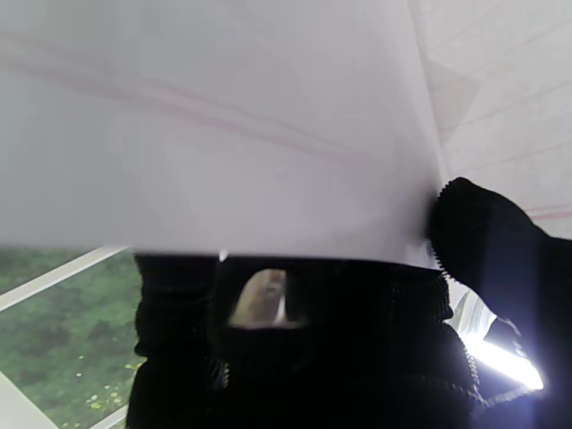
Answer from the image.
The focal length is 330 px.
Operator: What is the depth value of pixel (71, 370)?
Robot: about 39.4 centimeters
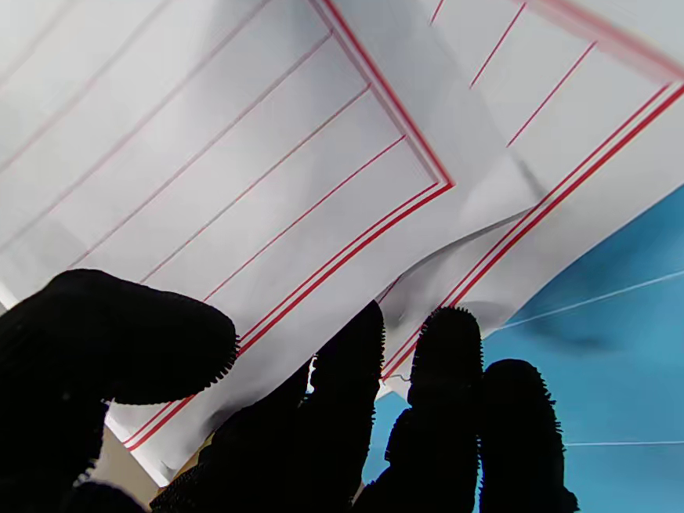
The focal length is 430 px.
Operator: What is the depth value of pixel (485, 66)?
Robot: about 11.0 centimeters
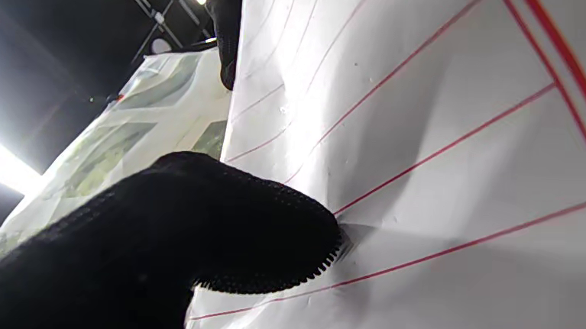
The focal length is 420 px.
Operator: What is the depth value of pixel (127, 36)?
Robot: about 330.8 centimeters
